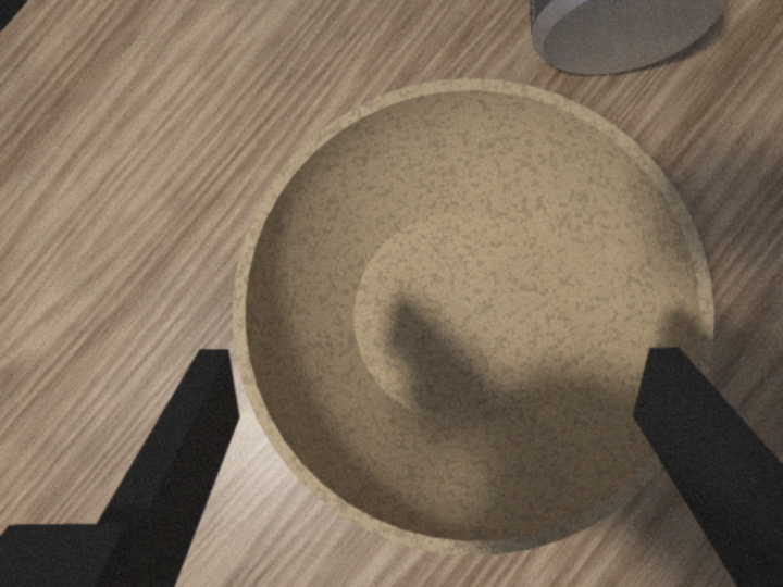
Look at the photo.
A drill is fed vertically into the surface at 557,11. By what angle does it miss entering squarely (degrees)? 72
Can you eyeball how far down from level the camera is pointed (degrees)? 83
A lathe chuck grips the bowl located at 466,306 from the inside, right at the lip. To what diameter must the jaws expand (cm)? 14.2
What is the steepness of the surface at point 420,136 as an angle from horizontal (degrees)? 63
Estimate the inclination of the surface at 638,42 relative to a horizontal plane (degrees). 90
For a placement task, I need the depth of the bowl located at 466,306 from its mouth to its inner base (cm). 4.8
